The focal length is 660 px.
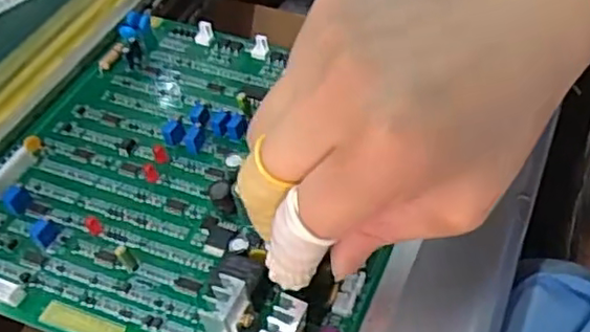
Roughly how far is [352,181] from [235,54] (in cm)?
19.5

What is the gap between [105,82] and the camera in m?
0.356

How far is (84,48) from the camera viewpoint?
37.3 cm

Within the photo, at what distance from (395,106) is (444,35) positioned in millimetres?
35

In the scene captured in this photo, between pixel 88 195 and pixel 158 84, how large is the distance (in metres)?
0.073

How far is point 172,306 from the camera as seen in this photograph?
266 millimetres

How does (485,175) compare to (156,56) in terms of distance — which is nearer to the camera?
(485,175)

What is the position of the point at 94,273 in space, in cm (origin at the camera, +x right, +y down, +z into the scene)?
(-7.9, 4.4, 28.0)

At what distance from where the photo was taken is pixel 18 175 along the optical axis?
1.044 ft

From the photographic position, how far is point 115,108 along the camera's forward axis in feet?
1.119

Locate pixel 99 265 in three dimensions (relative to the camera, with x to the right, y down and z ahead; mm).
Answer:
(-78, 41, 283)

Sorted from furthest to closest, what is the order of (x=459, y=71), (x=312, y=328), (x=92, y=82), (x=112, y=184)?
(x=92, y=82) > (x=112, y=184) > (x=312, y=328) > (x=459, y=71)

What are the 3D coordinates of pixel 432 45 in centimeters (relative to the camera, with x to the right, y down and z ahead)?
(4.1, -3.6, 19.1)

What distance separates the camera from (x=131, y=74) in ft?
1.170

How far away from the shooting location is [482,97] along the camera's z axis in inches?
7.25

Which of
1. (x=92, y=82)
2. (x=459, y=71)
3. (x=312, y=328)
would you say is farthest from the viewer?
(x=92, y=82)

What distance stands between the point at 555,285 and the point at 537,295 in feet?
0.043

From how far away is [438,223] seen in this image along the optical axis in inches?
8.12

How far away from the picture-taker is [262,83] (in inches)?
13.54

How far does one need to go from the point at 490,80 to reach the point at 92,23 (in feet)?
0.853

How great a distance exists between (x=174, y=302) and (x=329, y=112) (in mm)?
120

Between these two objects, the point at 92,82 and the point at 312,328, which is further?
the point at 92,82

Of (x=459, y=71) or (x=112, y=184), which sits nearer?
(x=459, y=71)
